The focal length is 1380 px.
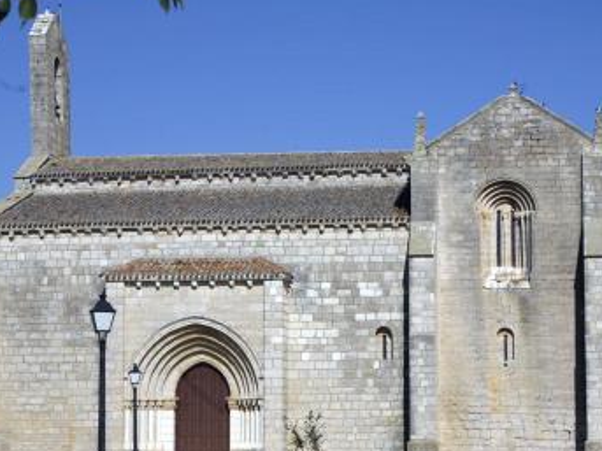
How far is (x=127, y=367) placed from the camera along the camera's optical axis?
38.9 m

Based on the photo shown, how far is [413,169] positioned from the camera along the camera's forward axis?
127 feet

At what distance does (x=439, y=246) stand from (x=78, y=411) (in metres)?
11.1

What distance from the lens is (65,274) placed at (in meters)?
39.6

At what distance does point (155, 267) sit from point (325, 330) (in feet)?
16.8

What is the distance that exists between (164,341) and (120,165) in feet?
23.8

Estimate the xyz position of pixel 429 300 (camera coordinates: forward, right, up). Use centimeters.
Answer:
(3731, 348, -205)

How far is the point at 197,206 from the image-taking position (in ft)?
135

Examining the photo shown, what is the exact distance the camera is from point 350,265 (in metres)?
38.7

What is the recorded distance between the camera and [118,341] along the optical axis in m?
38.9

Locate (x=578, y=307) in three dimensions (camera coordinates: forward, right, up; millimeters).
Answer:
(37536, 7599, -2261)

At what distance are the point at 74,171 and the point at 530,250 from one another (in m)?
14.6

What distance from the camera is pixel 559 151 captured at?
1516 inches

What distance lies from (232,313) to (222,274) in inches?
44.2

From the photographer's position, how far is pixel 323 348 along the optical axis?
38.4 metres

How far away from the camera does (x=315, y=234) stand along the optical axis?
39.0 metres

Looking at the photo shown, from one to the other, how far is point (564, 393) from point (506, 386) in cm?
157

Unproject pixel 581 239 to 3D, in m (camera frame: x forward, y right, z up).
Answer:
(37.73, 7.73, -0.39)
